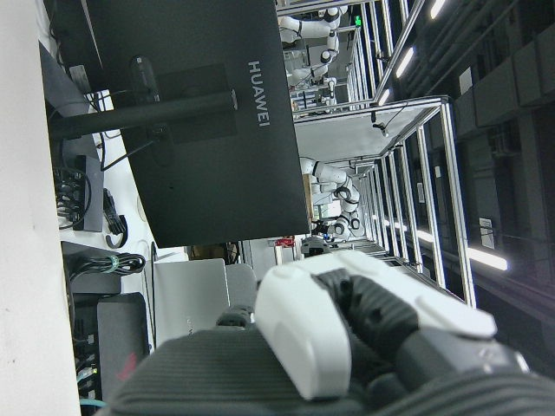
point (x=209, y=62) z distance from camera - 66.1 cm
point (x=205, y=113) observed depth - 65.2 cm
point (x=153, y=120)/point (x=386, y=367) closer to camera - point (x=386, y=367)
